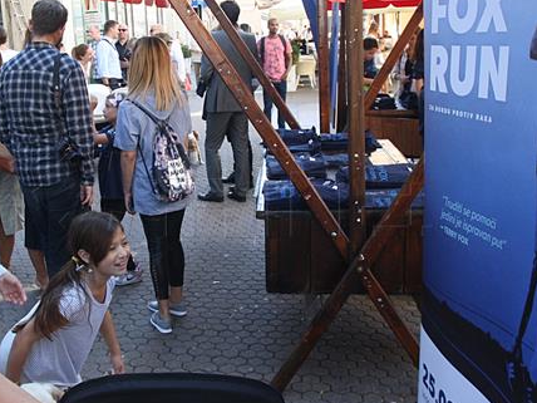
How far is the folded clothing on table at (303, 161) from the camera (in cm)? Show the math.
Edge pixels: (265, 167), (326, 166)
True span ≈ 40.1 cm
Apparent span = √((326 - 265)² + (167 - 166)²) = 61 px
Focal length ≈ 670 px
Distance from the camera = focal length · true span / apparent span = 670 · 40.1 / 61 = 440.4 cm
